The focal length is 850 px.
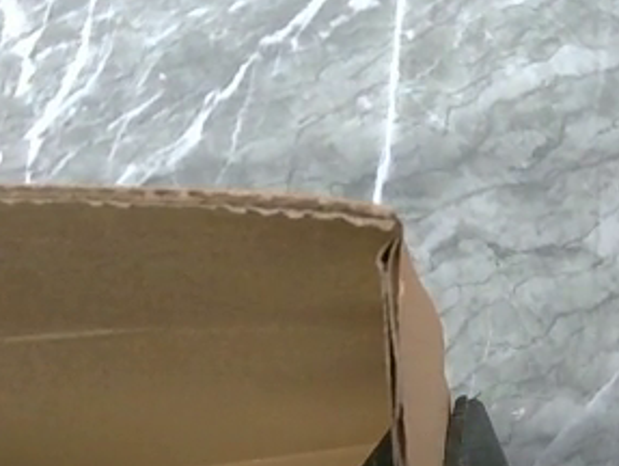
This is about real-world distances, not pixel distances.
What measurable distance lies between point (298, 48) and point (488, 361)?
0.114 meters

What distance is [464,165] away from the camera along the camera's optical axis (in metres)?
0.253

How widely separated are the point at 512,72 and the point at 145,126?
0.370 ft

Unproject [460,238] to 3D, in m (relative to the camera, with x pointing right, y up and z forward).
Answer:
(0.044, -0.001, 0.246)

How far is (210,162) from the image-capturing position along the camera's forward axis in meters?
0.268

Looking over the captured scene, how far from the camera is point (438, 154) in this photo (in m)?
0.255

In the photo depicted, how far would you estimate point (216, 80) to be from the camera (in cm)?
27.6

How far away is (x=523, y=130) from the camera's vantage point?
0.252m

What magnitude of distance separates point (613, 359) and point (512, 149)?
0.069m

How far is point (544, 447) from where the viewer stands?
223 millimetres

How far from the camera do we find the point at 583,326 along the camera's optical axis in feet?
0.757

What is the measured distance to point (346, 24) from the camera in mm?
274

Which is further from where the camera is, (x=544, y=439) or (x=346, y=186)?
(x=346, y=186)

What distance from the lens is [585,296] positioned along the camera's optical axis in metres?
0.233

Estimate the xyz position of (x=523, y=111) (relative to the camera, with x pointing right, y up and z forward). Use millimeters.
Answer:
(64, 37, 254)

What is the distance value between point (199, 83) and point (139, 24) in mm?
29

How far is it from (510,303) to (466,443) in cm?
12.7

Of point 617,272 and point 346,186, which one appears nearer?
point 617,272

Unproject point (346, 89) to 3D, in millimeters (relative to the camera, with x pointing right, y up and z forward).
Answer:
(12, 43, 267)
